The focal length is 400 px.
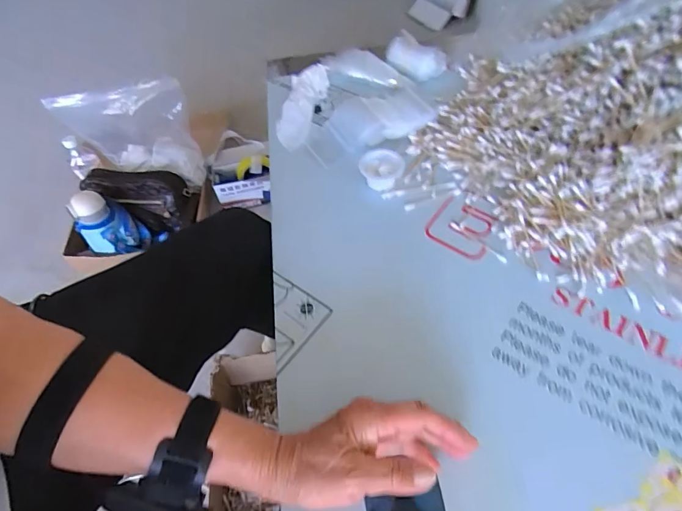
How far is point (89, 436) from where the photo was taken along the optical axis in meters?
0.256

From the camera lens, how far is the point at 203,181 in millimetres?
1074

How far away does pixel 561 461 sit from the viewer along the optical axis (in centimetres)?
32.3

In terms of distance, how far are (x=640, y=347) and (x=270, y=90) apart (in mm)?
602

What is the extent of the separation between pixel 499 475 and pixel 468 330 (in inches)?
4.96

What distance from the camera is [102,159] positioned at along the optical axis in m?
1.028

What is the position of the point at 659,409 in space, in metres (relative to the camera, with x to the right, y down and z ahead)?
(0.266, 0.129, 0.338)

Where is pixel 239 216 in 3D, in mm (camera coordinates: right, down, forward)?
(-127, -49, 505)

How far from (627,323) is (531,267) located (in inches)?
3.82

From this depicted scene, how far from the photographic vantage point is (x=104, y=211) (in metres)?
0.924

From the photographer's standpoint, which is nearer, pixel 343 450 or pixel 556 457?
pixel 343 450

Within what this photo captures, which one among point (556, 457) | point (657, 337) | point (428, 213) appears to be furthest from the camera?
point (428, 213)

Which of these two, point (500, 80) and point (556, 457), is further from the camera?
point (500, 80)

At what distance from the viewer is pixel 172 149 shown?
1.014 metres

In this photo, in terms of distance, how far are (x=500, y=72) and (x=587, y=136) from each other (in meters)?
0.168

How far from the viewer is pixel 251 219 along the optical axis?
1.666 ft

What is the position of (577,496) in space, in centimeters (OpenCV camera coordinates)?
(18.1, 18.4, 30.9)

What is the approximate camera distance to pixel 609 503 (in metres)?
0.304

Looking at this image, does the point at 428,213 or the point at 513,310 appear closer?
the point at 513,310

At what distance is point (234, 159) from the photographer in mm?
1072

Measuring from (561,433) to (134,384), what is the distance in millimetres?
333

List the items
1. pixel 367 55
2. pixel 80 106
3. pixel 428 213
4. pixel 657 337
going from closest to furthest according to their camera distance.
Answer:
pixel 657 337 → pixel 428 213 → pixel 367 55 → pixel 80 106

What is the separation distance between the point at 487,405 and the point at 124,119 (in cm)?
97.1
